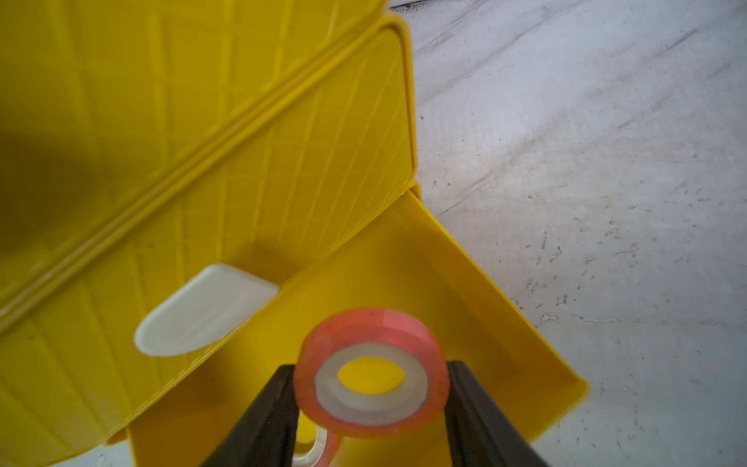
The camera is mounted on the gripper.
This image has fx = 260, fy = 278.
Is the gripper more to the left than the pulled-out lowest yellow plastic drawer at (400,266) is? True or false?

true

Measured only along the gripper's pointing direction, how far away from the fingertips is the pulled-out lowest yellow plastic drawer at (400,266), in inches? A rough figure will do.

4

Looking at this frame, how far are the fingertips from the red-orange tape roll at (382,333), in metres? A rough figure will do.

0.03

